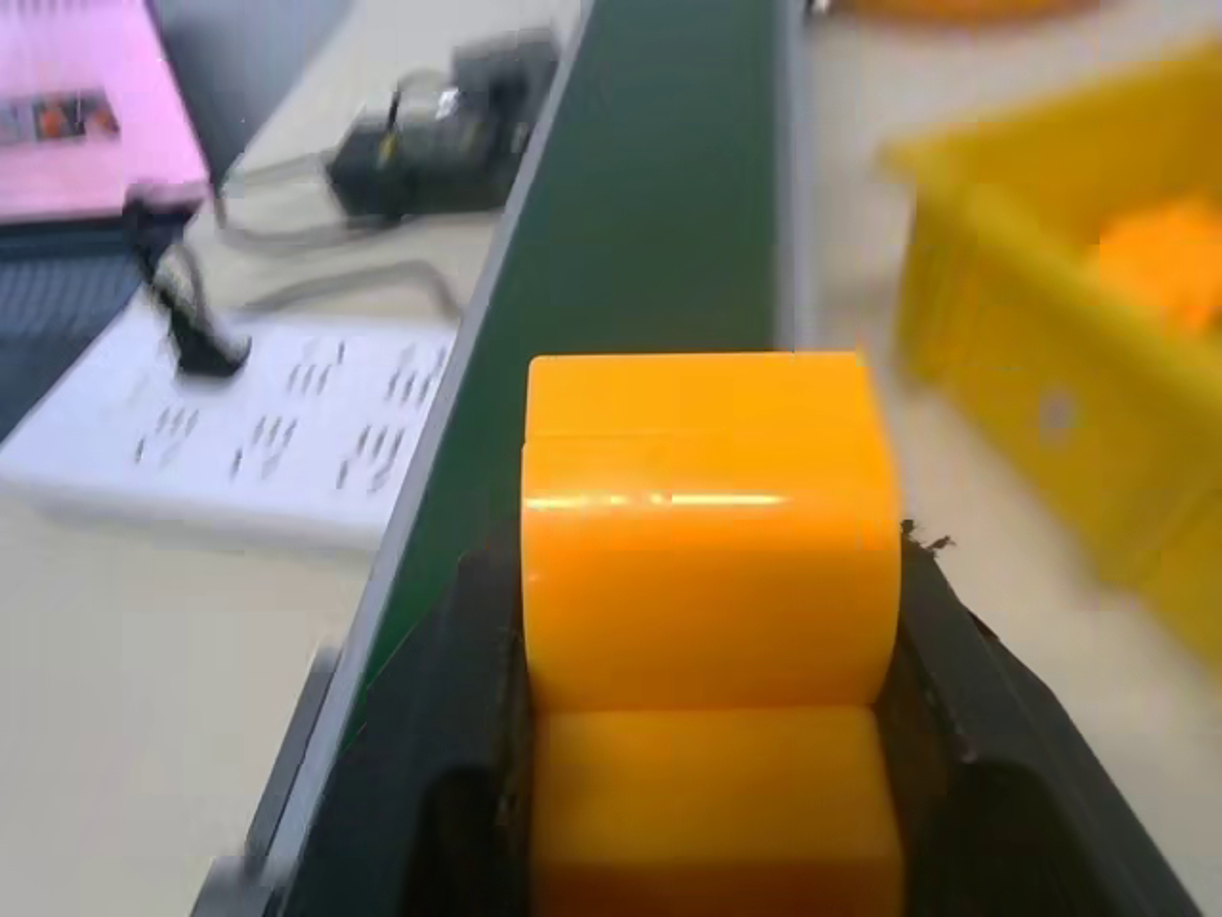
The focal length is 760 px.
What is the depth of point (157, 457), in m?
0.267
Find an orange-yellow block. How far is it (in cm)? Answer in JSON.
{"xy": [711, 497], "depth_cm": 6.6}
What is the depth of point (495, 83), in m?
0.398
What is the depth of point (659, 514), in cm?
6.6
